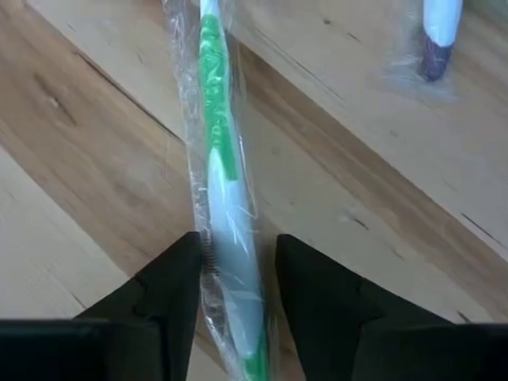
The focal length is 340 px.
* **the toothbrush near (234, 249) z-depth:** 9.5 cm
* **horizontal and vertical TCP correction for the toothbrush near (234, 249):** left: 0.4 cm; up: 0.8 cm
